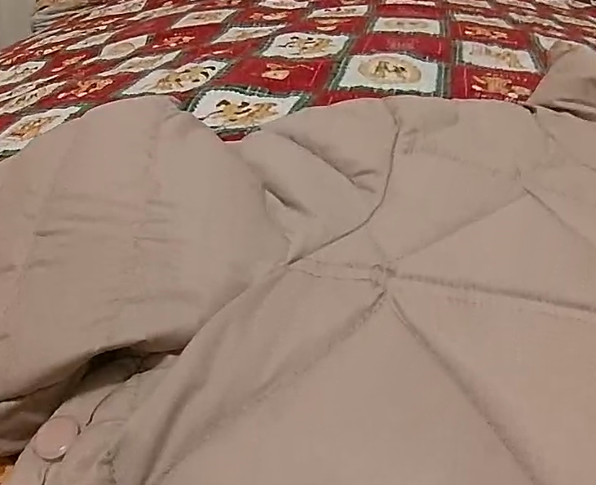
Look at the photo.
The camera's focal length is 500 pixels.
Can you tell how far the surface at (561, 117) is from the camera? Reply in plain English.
255 mm or so.
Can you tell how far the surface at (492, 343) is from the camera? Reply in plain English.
126 mm or so.
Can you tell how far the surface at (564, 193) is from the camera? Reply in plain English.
193 mm or so.
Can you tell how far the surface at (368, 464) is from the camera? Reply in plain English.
98 mm or so.
